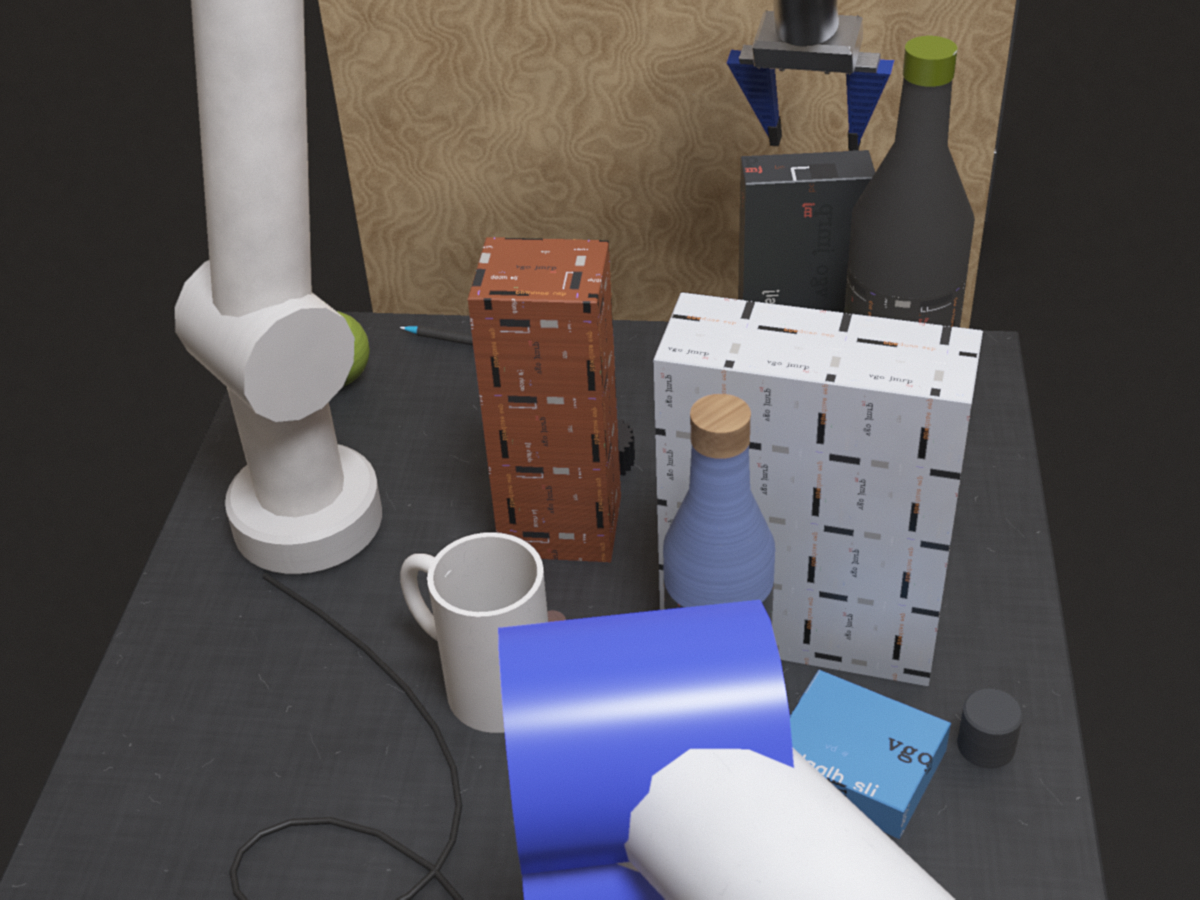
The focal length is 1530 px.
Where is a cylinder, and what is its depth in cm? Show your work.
Location: (989, 728)
Edges: (983, 767), (996, 689)
Span in pixels = √((996 - 983)² + (767 - 689)²) = 79 px
Physical span ≈ 4.5 cm
Distance = focal length × physical span / span in pixels = 1530 × 4.5 / 79 = 87.2 cm
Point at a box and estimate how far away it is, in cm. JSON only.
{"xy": [869, 747], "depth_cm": 85.1}
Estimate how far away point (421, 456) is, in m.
1.093
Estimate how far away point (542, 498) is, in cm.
97.2
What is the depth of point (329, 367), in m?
0.930
